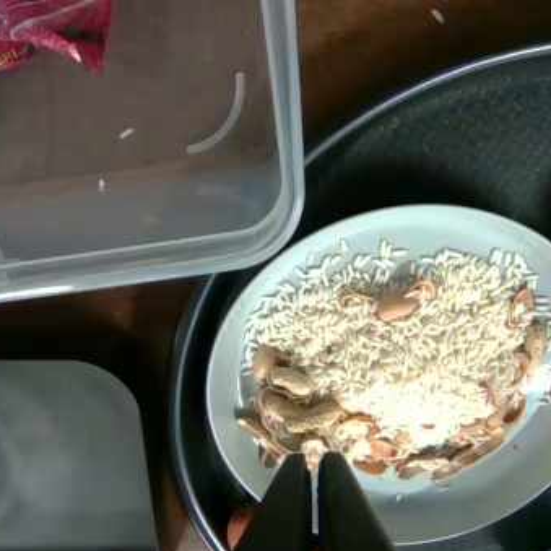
How far forward along the gripper's pointing direction does the white plate near <425, 512> sit relative to the gripper's fingertips?
Answer:
13.5 cm
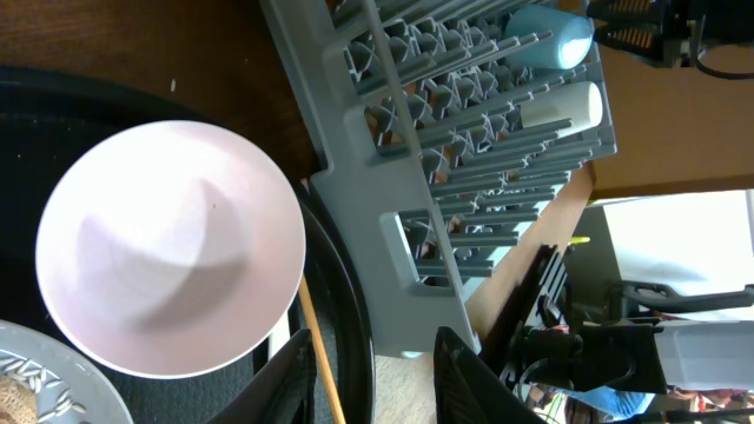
How far forward along the gripper's pointing direction does the chopstick near <331, 389> sit relative to the gripper's fingertips?
Answer:
11.4 cm
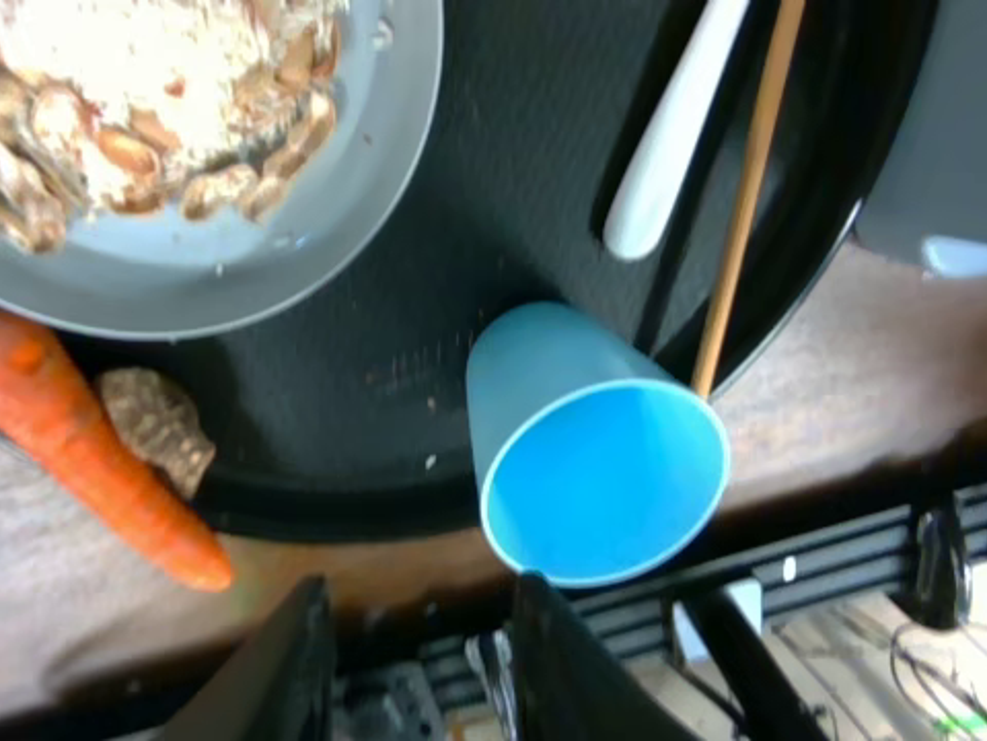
How far forward along the gripper's pointing direction does the chopstick near <782, 73> sit relative to the gripper's fingertips?
Answer:
16.9 cm
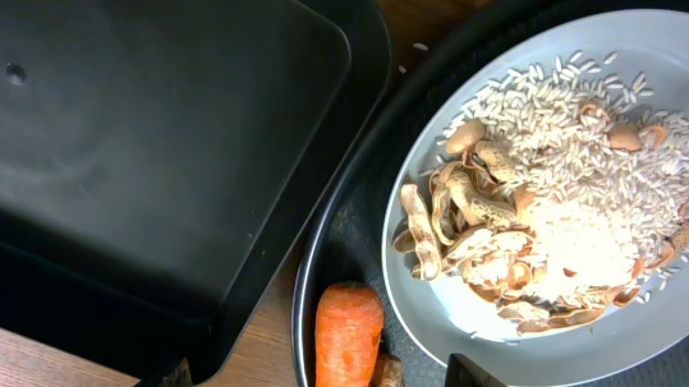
How far forward along the gripper's pointing direction does the white plate near <669, 44> sit relative to the gripper's fingertips?
Answer:
11.5 cm
